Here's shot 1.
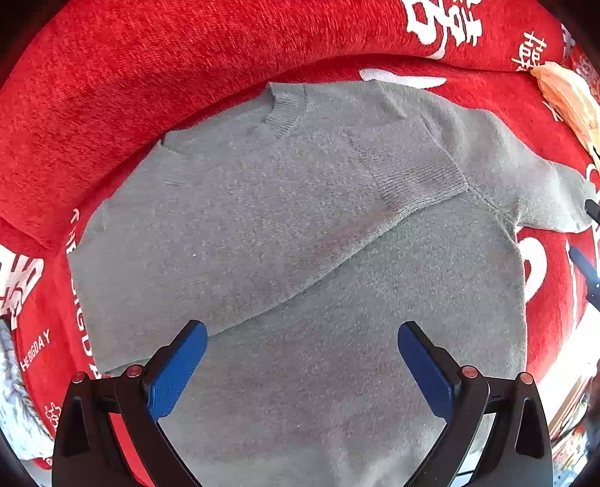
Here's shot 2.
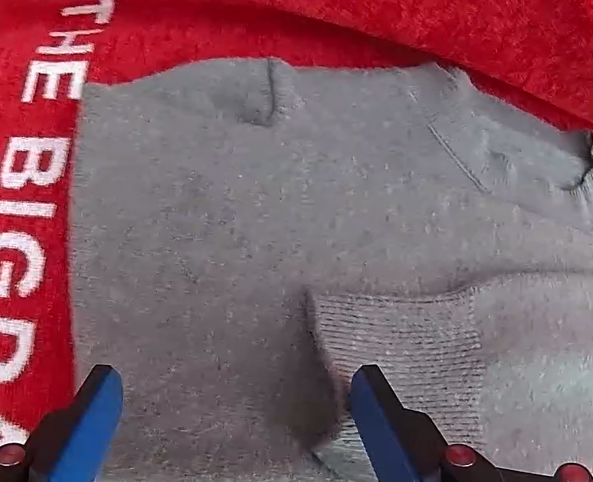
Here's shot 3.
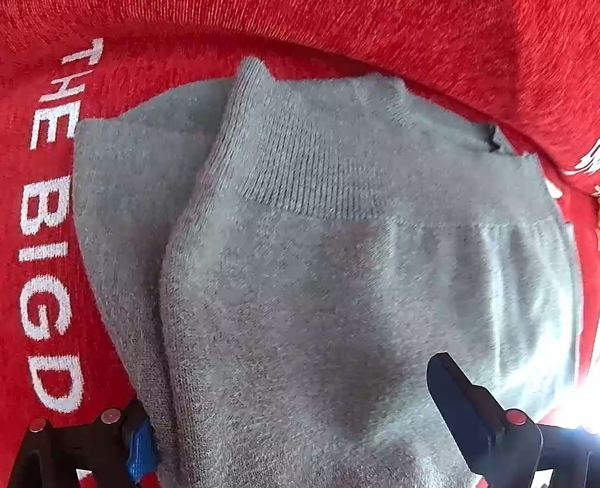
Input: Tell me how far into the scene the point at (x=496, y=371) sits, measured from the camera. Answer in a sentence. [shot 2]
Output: It's 164 mm away.
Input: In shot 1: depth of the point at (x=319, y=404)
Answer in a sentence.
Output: The camera is 114 mm from the point at (x=319, y=404).
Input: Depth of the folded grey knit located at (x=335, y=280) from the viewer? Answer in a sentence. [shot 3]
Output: The depth is 133 mm.
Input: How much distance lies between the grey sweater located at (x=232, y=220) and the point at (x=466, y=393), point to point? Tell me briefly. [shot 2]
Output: Roughly 121 mm.
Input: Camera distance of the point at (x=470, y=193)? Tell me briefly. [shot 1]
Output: Maybe 139 mm.
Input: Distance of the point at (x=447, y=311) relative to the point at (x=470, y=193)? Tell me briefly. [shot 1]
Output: 92 mm or so.
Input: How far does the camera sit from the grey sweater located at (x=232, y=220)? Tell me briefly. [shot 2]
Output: 164 mm or so.
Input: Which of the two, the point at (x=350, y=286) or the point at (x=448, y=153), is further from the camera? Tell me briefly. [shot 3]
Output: The point at (x=448, y=153), by depth.
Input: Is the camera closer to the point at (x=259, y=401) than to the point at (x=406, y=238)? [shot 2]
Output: Yep.
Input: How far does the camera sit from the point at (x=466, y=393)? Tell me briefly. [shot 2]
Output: Close to 158 mm.
